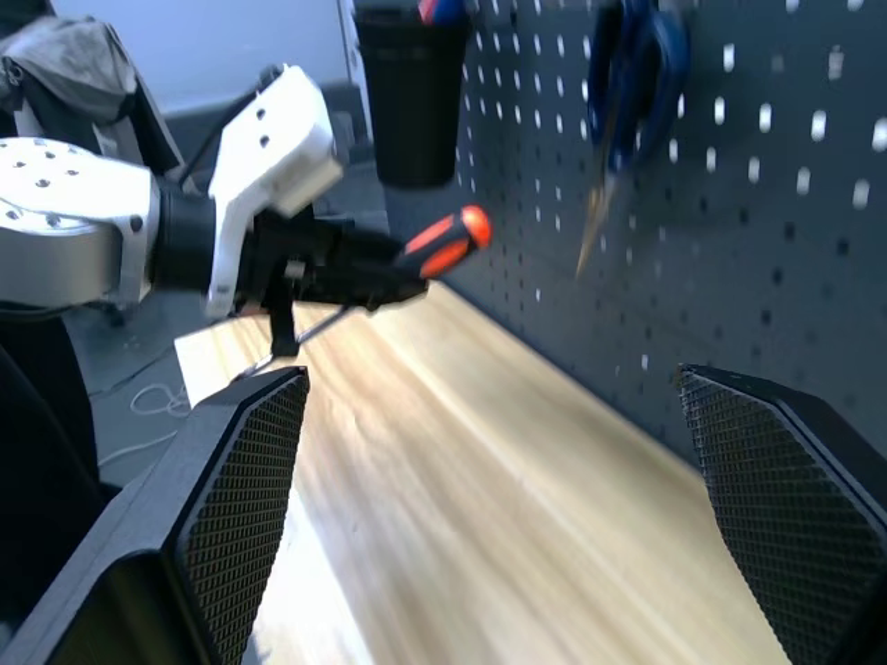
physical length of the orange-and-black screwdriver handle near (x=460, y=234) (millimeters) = 54
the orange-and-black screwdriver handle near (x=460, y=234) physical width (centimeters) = 3
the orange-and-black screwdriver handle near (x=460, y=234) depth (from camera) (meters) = 0.30
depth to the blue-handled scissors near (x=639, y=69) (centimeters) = 28
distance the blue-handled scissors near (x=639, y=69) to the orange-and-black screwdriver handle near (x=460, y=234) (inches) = 5
